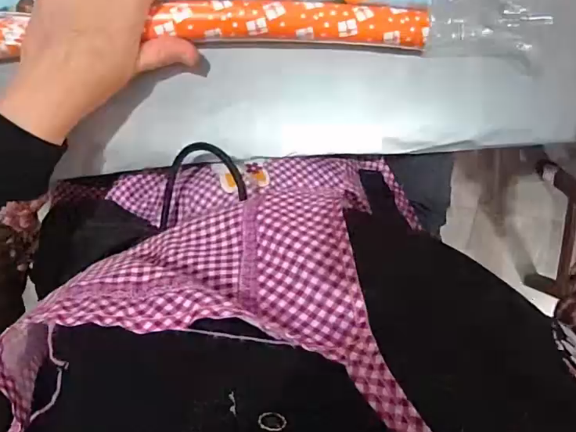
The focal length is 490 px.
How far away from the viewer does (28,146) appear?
294mm

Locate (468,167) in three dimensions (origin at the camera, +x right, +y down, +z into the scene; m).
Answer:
(0.373, -0.103, 0.945)

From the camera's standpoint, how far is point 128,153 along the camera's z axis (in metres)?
0.36

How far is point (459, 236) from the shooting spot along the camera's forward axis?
3.189 ft

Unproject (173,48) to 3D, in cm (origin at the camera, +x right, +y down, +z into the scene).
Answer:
(-7.8, -11.7, 31.3)

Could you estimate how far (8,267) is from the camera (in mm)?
284

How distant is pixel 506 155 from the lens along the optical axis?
93.7 centimetres

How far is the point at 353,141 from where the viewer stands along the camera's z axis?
397 mm

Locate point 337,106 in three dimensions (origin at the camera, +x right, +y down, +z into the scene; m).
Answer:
(0.041, -0.089, 0.388)

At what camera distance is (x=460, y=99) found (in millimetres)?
389

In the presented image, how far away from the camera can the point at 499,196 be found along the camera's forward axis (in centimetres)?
96.4

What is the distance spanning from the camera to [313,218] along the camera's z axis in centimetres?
26.5
